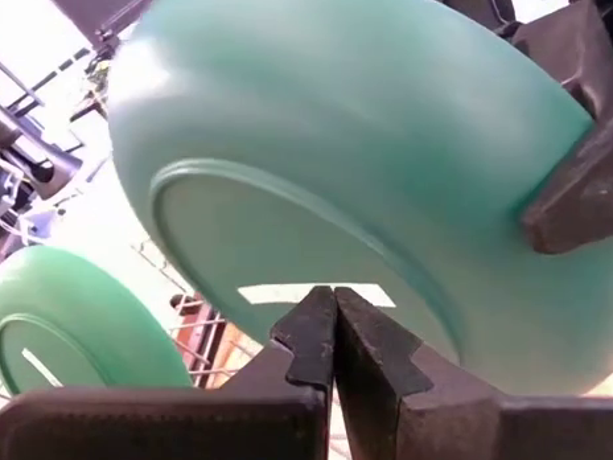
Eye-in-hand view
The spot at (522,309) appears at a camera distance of 12.1 centimetres.
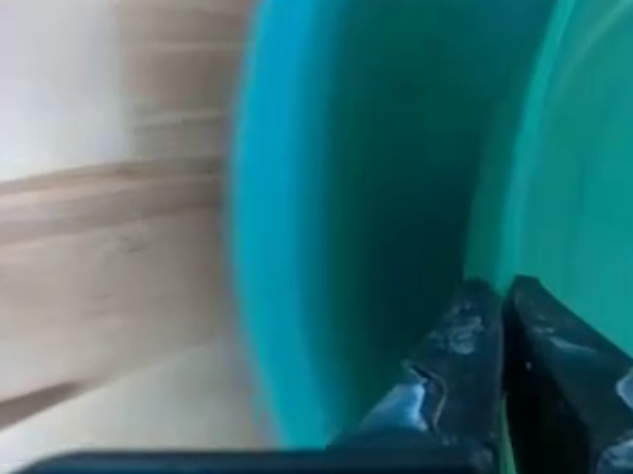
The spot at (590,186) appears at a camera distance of 16.1 centimetres.
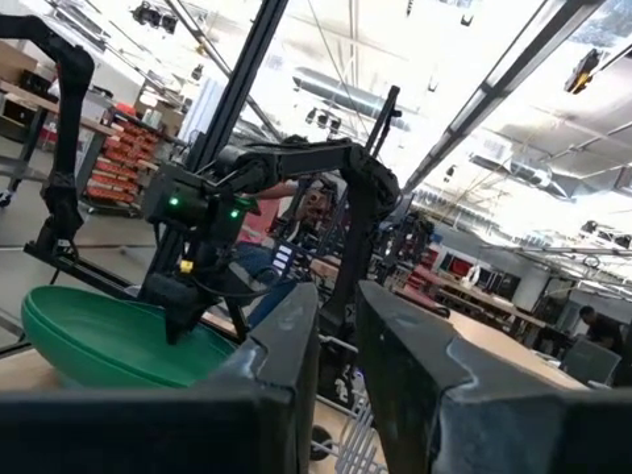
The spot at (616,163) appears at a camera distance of 474.3 centimetres.
